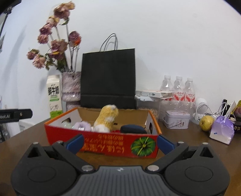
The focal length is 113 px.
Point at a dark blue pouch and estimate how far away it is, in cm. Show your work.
Position in the image: (133, 128)
Edge pixels: (120, 128), (144, 129)
Size in pixels = √((144 − 120)² + (129 − 128)²) = 24 px
Physical size ≈ 6.4 cm
Depth = focal length × physical size ÷ size in pixels = 113 × 6.4 ÷ 24 = 30.1 cm
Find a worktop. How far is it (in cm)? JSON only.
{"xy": [189, 136], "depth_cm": 35.2}
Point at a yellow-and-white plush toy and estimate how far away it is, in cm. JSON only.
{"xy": [106, 118], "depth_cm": 31.7}
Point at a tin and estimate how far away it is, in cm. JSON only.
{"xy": [177, 120], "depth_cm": 41.6}
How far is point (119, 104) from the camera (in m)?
0.469
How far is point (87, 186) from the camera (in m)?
0.041
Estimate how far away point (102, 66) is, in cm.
45.2
